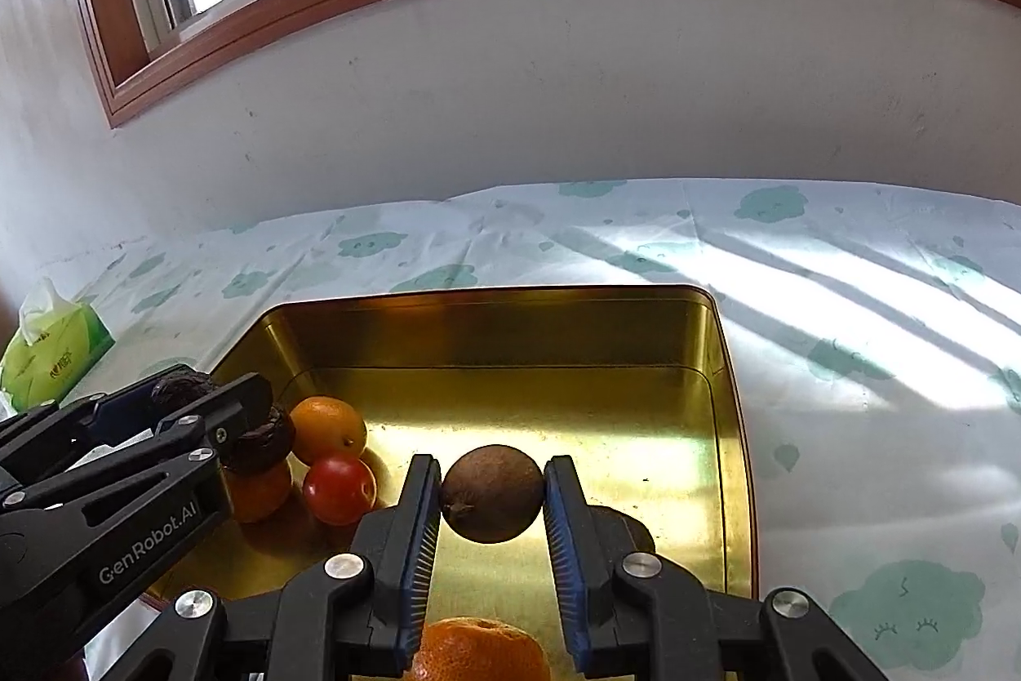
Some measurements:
From where the picture was taken, the red tomato is about 18.9 centimeters away.
To fit around the round brown fruit at (494, 494), the fingers should spread 2.4 centimeters.
The camera sees the round brown fruit at (494, 494) at a depth of 11.0 centimeters.
Comparing the dark fruit at (265, 437) with the mandarin, the nearer to the camera is the mandarin.
